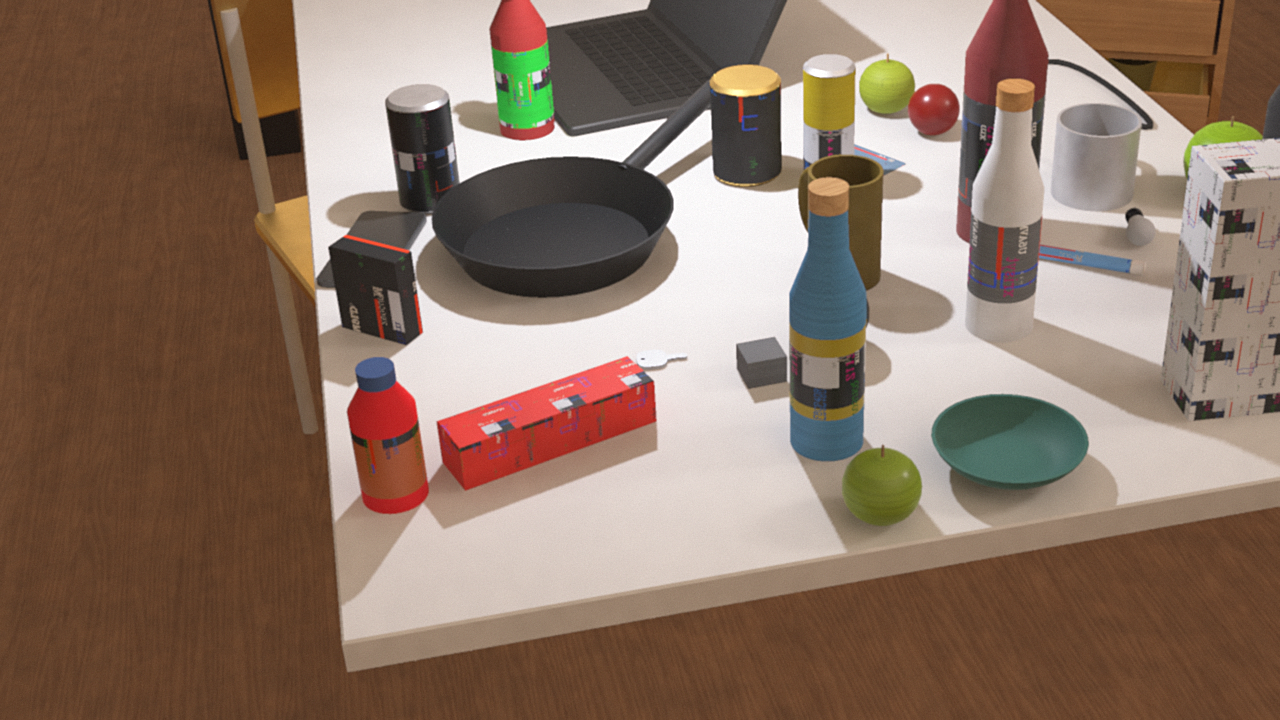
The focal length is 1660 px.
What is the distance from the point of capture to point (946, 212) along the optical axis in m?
1.682

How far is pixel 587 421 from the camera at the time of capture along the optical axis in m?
1.357

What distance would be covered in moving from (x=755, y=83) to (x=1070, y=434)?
0.565 metres

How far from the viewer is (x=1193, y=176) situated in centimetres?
129.3

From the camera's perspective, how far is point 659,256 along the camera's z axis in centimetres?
163.7

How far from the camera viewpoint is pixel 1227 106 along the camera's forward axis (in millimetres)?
4069

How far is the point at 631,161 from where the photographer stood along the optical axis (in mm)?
1718

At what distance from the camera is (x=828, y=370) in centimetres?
128.8

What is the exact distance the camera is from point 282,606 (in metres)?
2.674

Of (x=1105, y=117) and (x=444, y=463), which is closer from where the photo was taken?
(x=444, y=463)

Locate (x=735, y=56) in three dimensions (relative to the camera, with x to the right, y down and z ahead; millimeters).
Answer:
(112, -356, 1951)

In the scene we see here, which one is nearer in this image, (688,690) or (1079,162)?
(1079,162)

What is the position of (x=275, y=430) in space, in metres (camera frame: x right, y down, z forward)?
(-0.680, 0.132, 3.102)

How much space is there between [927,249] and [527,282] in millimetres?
392

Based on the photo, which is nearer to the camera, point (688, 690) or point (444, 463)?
point (444, 463)

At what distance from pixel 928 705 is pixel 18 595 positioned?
1481 mm

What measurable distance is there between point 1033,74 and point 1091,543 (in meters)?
1.356
